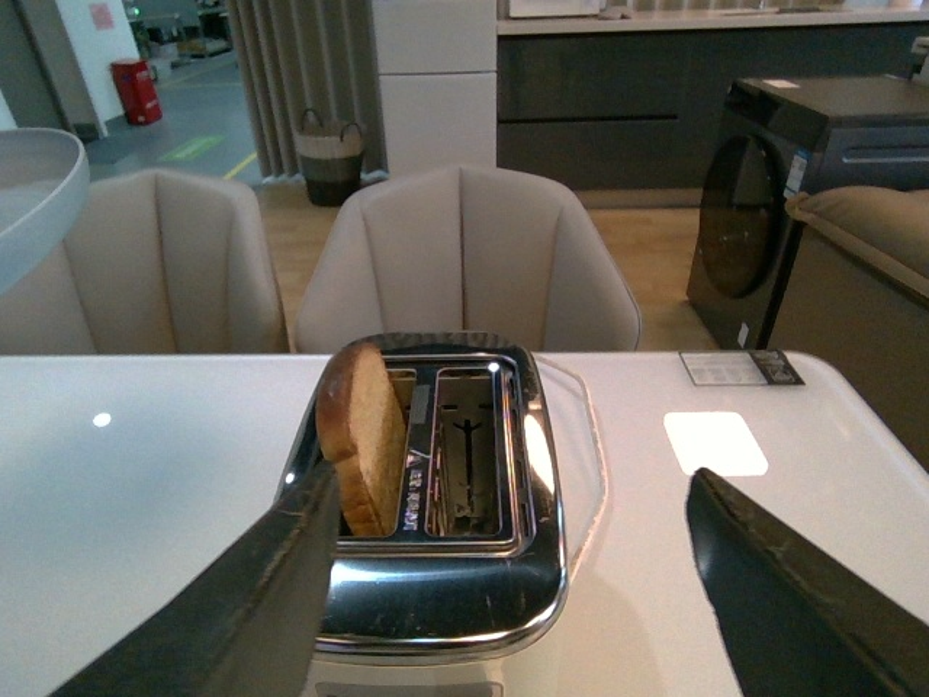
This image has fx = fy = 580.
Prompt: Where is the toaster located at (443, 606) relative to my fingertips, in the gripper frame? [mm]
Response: Left 18mm, down 153mm, forward 88mm.

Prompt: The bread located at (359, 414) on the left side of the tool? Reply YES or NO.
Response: YES.

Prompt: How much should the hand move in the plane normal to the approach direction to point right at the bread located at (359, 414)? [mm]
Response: Left 67mm, down 119mm.

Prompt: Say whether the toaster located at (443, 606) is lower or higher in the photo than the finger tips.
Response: Lower.

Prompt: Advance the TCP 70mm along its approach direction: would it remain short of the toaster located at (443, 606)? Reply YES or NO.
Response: YES.

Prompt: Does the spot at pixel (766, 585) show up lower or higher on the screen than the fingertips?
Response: Lower.

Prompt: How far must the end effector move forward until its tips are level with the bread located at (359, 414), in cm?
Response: 18.5cm.

